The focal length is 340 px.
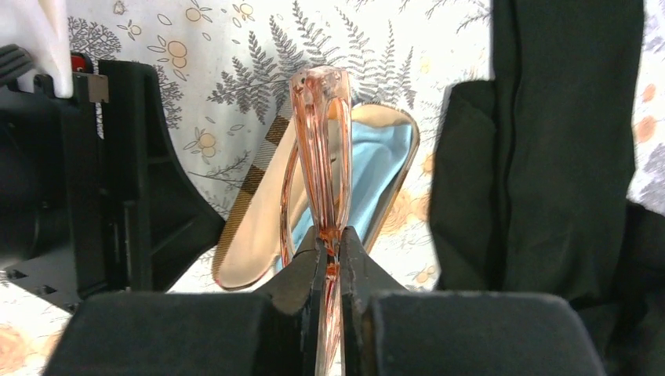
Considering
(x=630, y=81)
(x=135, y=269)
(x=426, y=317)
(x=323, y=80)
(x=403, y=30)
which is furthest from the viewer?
(x=630, y=81)

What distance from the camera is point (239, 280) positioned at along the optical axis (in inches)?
8.54

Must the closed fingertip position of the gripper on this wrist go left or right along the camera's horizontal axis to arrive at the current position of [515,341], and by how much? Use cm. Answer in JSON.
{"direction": "right", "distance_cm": 1.7}

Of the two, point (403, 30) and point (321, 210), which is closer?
point (321, 210)

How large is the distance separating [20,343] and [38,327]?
14 millimetres

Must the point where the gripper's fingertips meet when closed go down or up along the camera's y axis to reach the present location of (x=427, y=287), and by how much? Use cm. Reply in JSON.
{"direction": "down", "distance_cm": 7.2}

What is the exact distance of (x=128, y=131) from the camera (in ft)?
0.412

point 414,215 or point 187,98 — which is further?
point 414,215

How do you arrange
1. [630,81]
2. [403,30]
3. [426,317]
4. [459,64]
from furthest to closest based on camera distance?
[630,81] > [459,64] > [403,30] > [426,317]

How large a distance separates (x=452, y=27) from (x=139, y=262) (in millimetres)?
274

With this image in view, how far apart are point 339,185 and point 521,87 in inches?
9.55

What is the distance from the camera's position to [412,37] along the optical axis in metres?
0.264

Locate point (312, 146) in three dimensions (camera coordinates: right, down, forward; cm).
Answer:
(-0.7, -1.4, 10.7)

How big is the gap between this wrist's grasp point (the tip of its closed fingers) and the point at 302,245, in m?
0.032

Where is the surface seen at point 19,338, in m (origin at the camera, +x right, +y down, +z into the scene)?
(-0.207, 0.096, 0.221)

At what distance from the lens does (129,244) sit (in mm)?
131

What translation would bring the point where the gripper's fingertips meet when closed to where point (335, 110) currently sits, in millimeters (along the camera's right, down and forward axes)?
(1, -45, -36)

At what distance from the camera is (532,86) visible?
0.937 ft

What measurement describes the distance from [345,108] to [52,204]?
0.105 metres

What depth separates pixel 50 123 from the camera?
0.106 m

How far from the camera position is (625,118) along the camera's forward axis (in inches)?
12.61

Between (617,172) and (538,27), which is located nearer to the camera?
(538,27)

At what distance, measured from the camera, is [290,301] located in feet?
0.238

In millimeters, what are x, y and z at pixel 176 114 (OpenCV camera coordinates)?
(-105, -51, 223)

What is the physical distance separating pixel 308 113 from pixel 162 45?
162 mm

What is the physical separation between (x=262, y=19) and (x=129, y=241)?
0.169m

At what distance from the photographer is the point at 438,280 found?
0.323 metres
